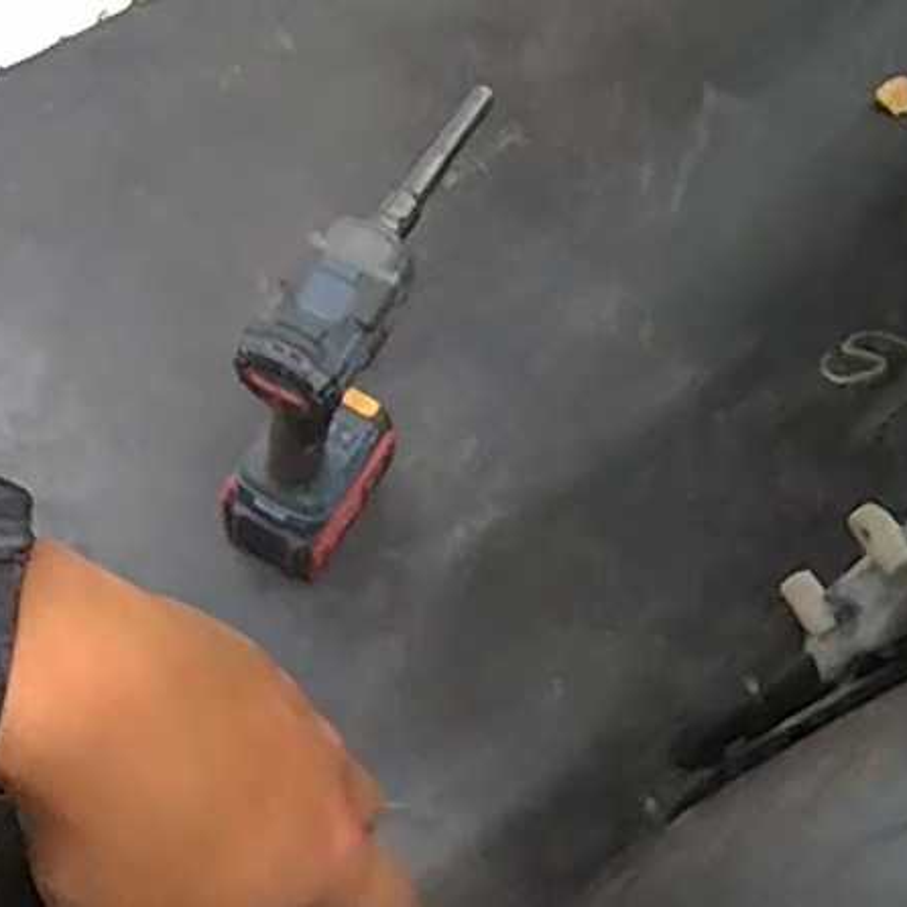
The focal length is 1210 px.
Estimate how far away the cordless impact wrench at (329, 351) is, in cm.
78.1
